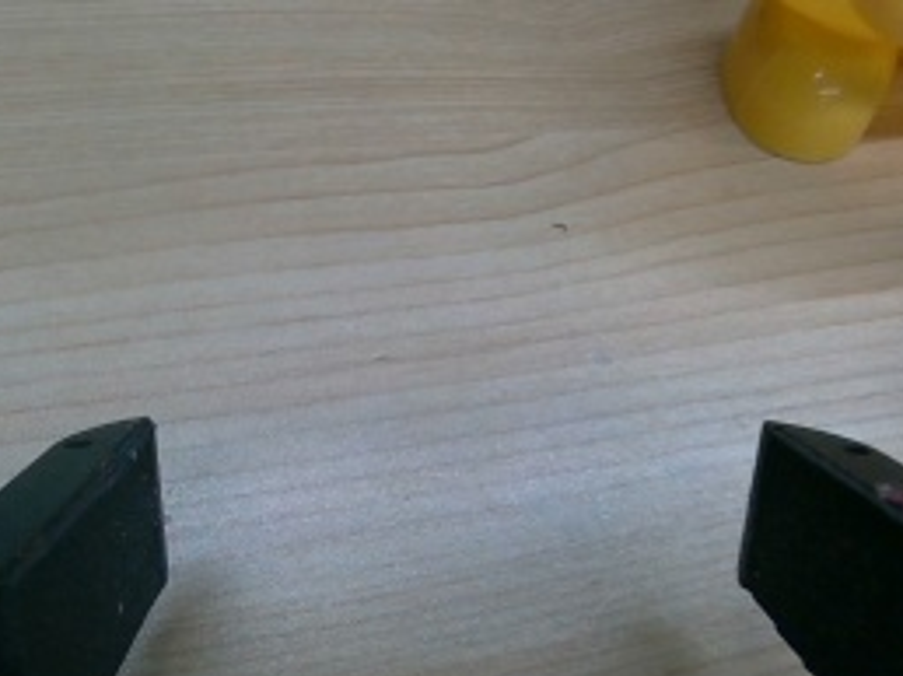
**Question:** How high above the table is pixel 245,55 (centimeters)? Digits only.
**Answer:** 0.0

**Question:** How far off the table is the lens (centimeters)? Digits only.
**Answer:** 10.7

